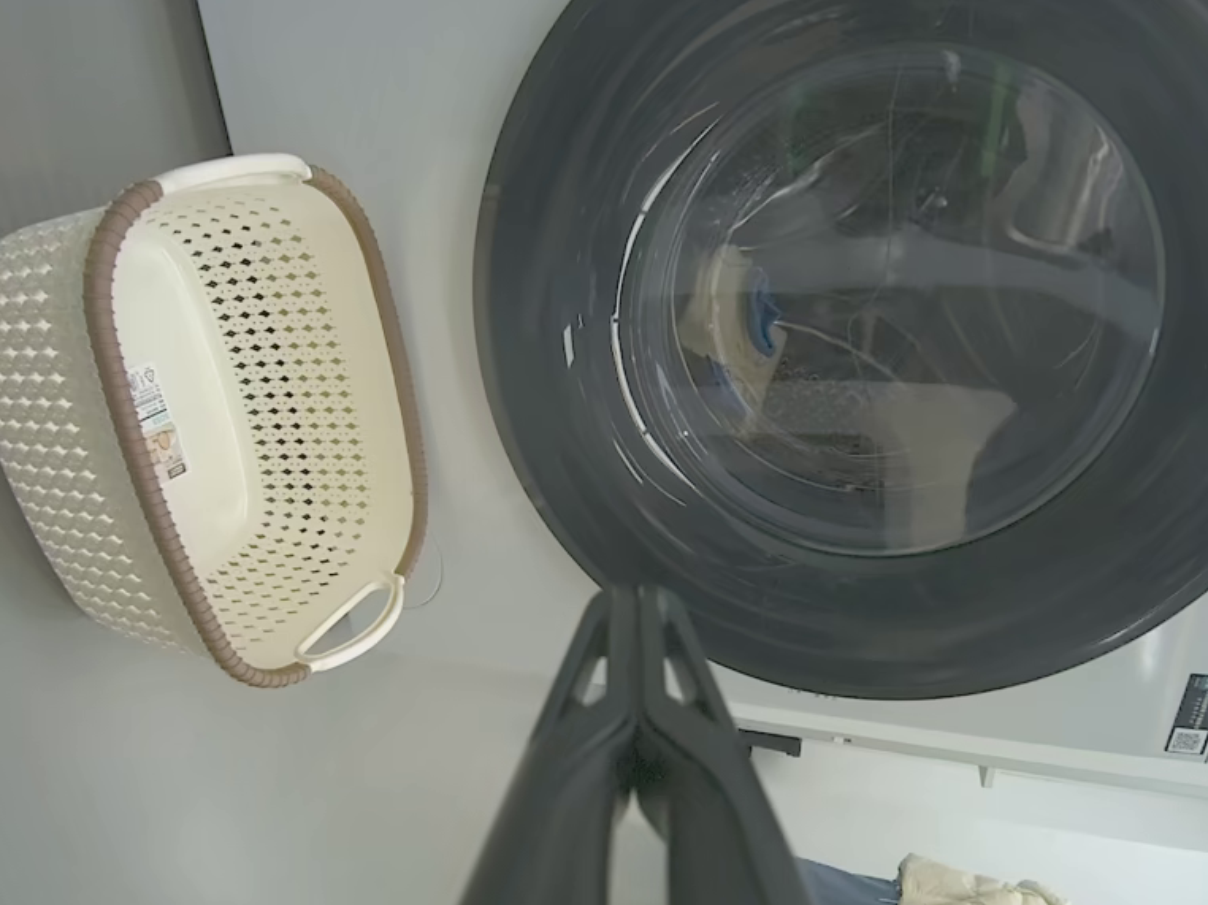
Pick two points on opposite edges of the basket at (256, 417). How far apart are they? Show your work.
Actual span ≈ 24.3 cm
Opposite edges: (21, 505), (404, 363)
Span in the image = √((404 − 21)² + (505 − 363)²) = 408 px
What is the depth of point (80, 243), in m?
0.321
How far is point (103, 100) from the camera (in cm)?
49.2
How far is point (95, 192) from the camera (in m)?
0.486
